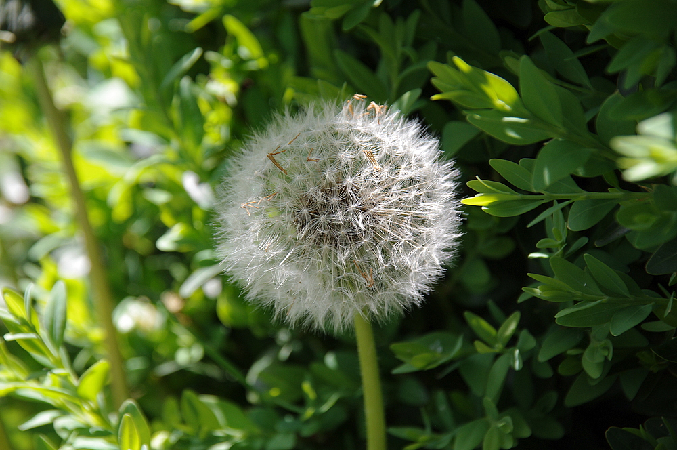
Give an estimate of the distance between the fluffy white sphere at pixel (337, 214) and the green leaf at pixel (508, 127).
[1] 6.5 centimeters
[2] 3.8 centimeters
[2]
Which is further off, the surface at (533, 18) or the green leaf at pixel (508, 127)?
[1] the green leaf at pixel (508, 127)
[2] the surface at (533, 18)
[2]
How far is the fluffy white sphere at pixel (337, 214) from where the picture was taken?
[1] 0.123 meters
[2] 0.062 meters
[1]
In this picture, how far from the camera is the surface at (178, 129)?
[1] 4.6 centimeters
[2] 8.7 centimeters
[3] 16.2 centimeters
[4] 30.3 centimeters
[3]
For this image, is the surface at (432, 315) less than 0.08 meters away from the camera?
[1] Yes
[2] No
[2]
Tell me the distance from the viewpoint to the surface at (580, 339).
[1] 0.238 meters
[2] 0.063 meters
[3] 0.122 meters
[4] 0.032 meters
[3]
